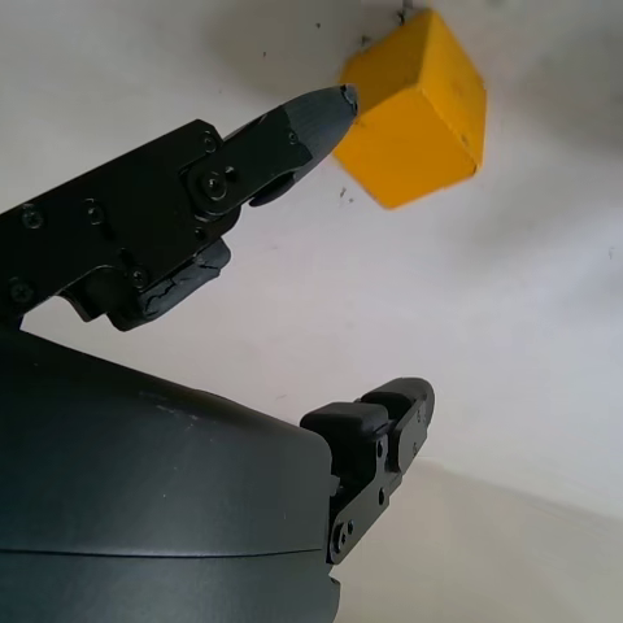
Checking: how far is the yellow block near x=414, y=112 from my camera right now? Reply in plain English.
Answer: It's about 18.1cm away.
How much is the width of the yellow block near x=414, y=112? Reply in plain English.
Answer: 7.0cm, roughly.
